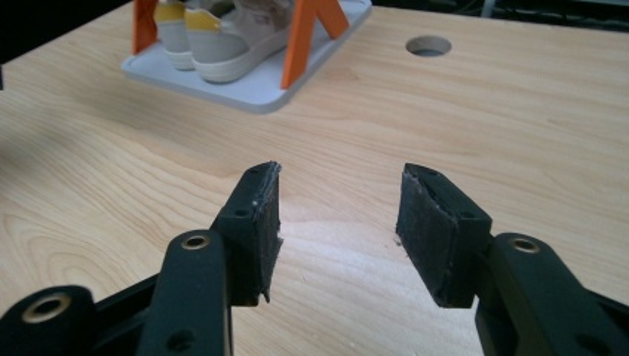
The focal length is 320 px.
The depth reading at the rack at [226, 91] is 33 centimeters.
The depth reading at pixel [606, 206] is 21 centimeters.
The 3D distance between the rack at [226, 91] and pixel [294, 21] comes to 10 centimeters.
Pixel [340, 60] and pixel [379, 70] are 5 centimeters apart.
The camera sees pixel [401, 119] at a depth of 29 centimeters.
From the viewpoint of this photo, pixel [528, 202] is 22 centimeters away.
